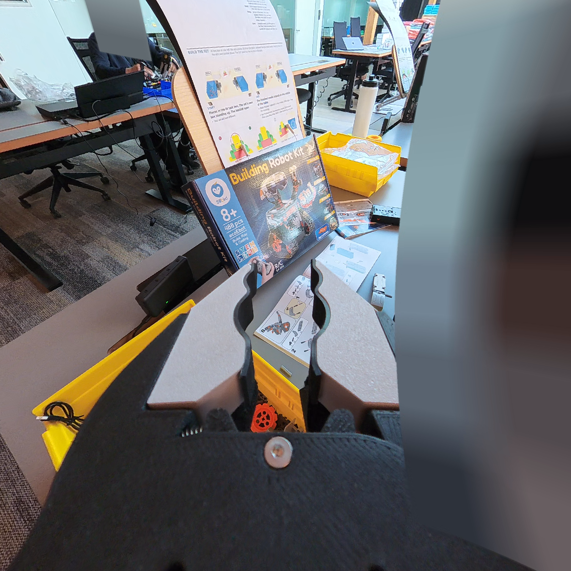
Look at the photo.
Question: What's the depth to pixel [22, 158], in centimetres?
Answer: 107.0 cm

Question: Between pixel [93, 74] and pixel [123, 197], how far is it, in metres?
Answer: 1.133 m

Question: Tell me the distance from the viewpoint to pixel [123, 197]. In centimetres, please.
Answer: 217.7 cm

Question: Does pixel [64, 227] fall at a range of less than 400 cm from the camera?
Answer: yes

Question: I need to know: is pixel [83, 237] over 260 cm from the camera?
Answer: no

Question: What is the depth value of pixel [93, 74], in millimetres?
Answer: 2164 mm

